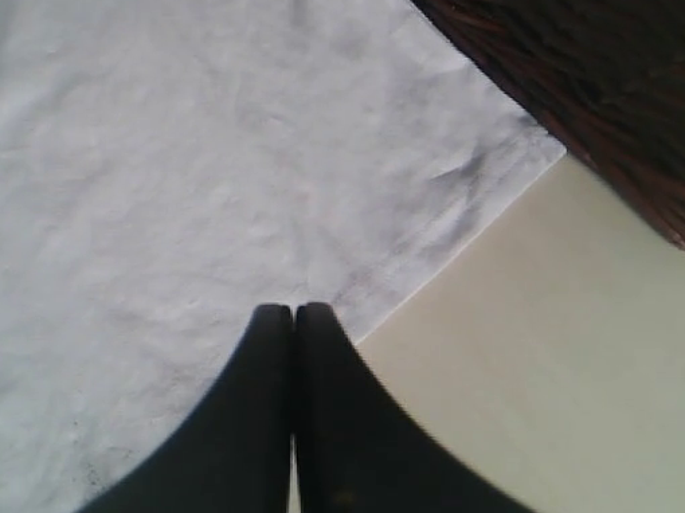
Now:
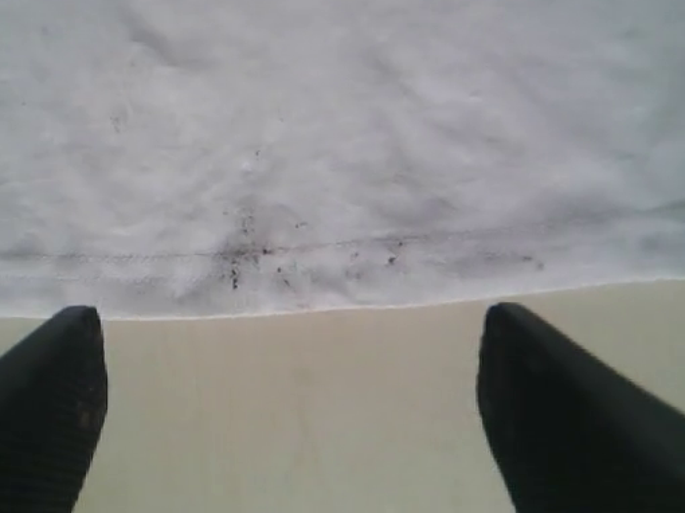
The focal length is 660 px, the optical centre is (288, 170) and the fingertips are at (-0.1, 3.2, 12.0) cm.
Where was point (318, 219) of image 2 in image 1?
[138, 442]
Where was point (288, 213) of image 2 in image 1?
[117, 450]
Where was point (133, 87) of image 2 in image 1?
out of view
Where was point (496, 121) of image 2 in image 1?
[215, 309]
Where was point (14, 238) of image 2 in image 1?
out of view
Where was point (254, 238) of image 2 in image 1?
[102, 483]
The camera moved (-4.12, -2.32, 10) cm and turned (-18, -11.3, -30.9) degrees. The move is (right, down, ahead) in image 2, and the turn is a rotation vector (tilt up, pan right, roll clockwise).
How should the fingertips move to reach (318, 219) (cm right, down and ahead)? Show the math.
Same point in image 1: (138, 442)
Lens distortion: small
Without the rotation = (138, 442) rotated by (18, 11.3, 30.9) degrees = (216, 154)
Parallax in x = 216 - 318 = -102 px
Pixels from centre = 216 - 288 = -72 px
Depth = (focal length * move right - pixels from centre * move ahead) / parallax = (660 * (-4.12) - (-72) * 10) / (-102) = (-2719.2 - (-720)) / (-102) = -1999.2 / (-102) = 19.6 cm
Right of the camera = (x - centre x) * depth / focal length = (318 - 288) * 19.6 / 660 = 0.9 cm
Down from the camera = (y - centre y) * depth / focal length = (219 - 170) * 19.6 / 660 = 1.5 cm
Offset = (right, down, depth) - fingertips = (0.9, 1.5, 19.6) - (-0.1, 3.2, 12.0) = (1.0, -1.7, 7.6) cm
Between the fingers? no
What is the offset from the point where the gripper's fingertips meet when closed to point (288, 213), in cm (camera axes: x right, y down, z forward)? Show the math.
Same point in image 1: (117, 450)
Lens distortion: small
Without the rotation = (117, 450) rotated by (18, 11.3, 30.9) degrees = (197, 150)
Parallax in x = 197 - 288 = -91 px
Pixels from centre = 197 - 288 = -91 px
Depth = (focal length * move right - pixels from centre * move ahead) / parallax = (660 * (-4.12) - (-91) * 10) / (-91) = (-2719.2 - (-910)) / (-91) = -1809.2 / (-91) = 19.9 cm
Right of the camera = (x - centre x) * depth / focal length = (288 - 288) * 19.9 / 660 = 0.0 cm
Down from the camera = (y - centre y) * depth / focal length = (213 - 170) * 19.9 / 660 = 1.3 cm
Offset = (right, down, depth) - fingertips = (0.0, 1.3, 19.9) - (-0.1, 3.2, 12.0) = (0.1, -1.9, 7.9) cm
Between the fingers? no
